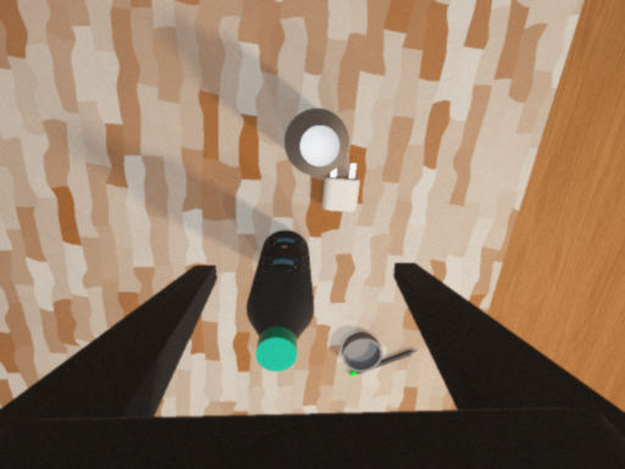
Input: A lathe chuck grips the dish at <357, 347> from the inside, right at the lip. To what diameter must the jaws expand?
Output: ~2.0 in
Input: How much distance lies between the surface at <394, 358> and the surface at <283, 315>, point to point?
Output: ~11.3 in
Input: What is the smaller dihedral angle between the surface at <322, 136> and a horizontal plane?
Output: ~0 deg
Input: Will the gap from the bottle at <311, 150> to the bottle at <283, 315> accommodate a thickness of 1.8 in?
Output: yes
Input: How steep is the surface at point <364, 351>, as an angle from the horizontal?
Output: ~0 deg
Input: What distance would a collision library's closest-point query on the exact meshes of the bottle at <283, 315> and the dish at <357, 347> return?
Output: ~4.9 in
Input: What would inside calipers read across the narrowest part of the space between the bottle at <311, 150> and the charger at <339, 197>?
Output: ~0.2 in
